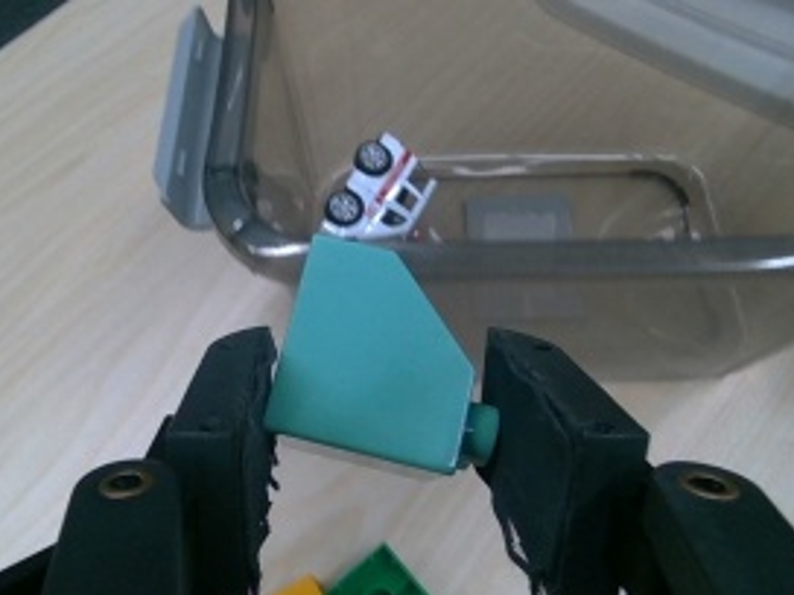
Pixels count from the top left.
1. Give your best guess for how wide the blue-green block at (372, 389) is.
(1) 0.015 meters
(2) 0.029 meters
2
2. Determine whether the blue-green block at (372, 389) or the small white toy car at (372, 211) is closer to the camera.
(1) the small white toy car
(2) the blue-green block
2
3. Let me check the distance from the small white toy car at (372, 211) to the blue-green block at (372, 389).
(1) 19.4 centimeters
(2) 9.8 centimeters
1
